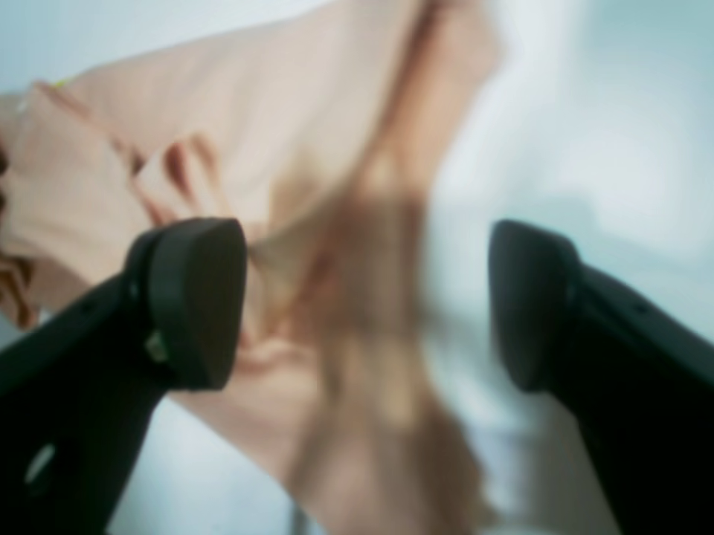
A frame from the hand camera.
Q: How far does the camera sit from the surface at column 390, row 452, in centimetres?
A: 15.2 cm.
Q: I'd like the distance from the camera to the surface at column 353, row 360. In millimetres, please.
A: 159 mm.
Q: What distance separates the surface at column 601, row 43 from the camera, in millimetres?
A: 110 mm.
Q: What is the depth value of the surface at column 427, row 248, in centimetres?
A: 14.3 cm.
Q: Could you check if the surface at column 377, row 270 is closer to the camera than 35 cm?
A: Yes.
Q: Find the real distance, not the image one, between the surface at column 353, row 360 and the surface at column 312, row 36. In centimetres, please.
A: 12.9 cm.
